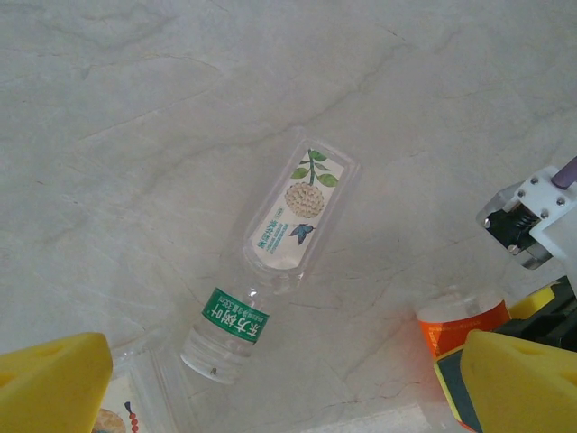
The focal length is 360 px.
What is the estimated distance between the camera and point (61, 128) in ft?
0.838

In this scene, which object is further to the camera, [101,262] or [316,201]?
[101,262]

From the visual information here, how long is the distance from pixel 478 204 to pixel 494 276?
61 millimetres

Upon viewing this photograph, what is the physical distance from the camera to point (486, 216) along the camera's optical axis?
7.57 inches

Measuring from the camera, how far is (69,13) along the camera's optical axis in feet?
0.890

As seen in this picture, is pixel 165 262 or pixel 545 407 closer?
pixel 545 407

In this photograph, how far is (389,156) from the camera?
294mm

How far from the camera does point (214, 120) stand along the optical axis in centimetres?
27.5

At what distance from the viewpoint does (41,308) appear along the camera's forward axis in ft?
0.765

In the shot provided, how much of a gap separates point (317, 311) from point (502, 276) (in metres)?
0.160

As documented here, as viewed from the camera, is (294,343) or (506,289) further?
(506,289)

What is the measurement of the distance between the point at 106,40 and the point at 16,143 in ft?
0.338

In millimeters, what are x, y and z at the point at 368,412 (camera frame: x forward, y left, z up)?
(255, -62, -141)

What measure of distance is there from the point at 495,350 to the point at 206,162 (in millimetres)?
228

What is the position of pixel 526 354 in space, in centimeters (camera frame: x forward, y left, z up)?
(7.6, -5.2, -2.9)

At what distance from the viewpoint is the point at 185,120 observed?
271 millimetres

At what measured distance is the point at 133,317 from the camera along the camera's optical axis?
24.1 centimetres

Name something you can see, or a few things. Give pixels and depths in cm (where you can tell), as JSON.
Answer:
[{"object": "table", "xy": [136, 135], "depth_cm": 26.3}, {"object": "clear bottle", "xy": [288, 230]}]
